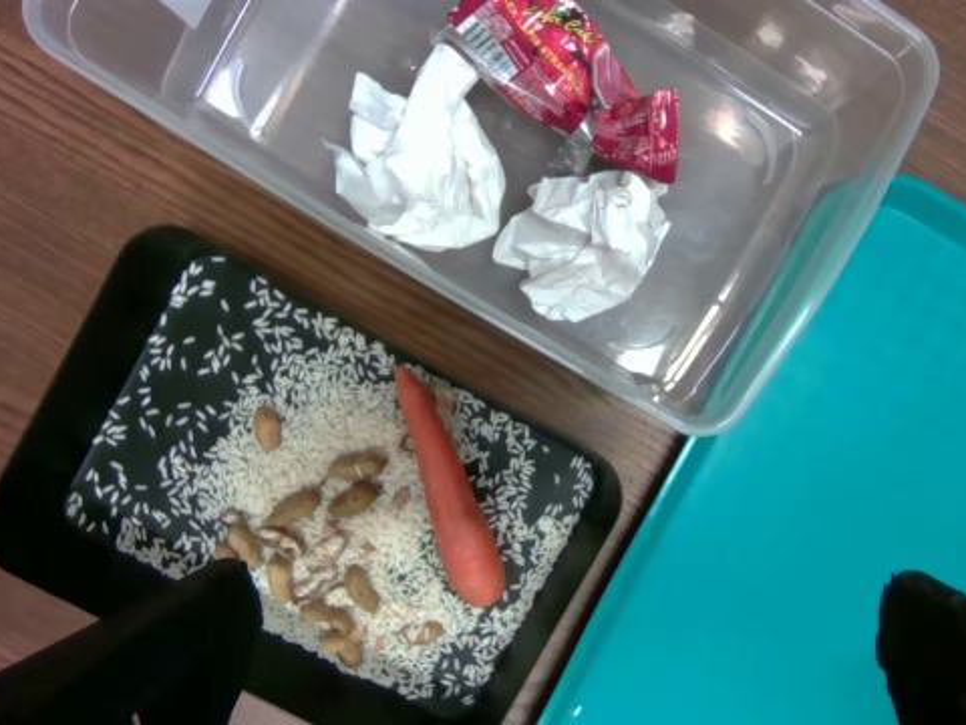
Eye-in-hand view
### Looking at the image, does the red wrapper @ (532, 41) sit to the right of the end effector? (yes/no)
No

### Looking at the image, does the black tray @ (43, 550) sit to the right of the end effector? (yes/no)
No

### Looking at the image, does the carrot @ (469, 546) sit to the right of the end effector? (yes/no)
No

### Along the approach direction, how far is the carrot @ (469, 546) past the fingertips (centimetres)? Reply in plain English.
The forward distance from the fingertips along the gripper's pointing direction to the carrot @ (469, 546) is 18.4 centimetres.

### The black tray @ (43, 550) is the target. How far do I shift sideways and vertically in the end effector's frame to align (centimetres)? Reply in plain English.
To line the gripper up with the black tray @ (43, 550) in its own frame, it should move 28.1 centimetres left and 16.8 centimetres down.

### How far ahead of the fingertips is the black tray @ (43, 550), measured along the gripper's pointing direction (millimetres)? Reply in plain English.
Only counting the approach direction, the black tray @ (43, 550) is forward of the fingertip plane by 193 millimetres.

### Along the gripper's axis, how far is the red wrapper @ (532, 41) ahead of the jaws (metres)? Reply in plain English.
The forward distance from the fingertips along the gripper's pointing direction to the red wrapper @ (532, 41) is 0.283 metres.

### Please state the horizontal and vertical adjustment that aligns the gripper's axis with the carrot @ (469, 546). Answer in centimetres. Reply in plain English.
Aligning the claw with the carrot @ (469, 546) in the end effector's frame takes 5.1 centimetres left and 15.4 centimetres down.

